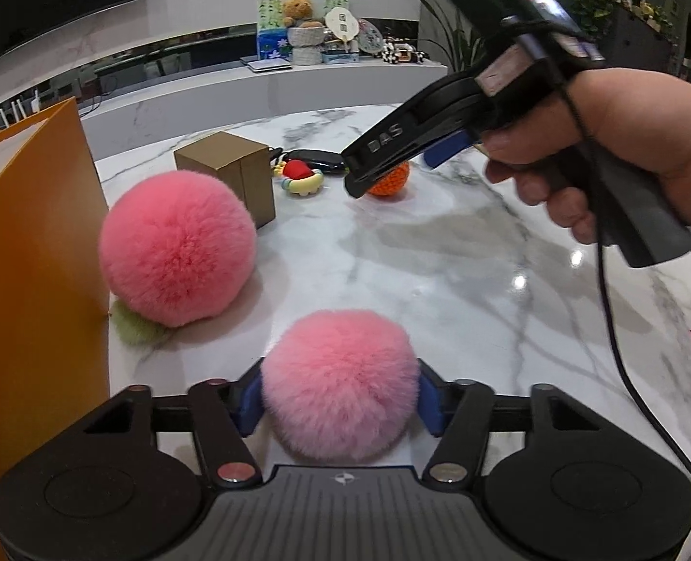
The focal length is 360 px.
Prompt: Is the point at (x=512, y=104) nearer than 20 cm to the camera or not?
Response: yes

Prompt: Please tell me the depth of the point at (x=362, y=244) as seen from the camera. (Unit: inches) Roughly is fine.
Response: Roughly 9 in.

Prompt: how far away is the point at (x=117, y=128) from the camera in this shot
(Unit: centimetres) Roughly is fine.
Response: That's 101 cm.

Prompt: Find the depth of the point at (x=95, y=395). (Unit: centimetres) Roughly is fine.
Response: It's roughly 13 cm from the lens.

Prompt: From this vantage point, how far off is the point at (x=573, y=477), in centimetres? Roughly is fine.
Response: 5 cm or so.

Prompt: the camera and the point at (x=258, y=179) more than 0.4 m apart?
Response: no

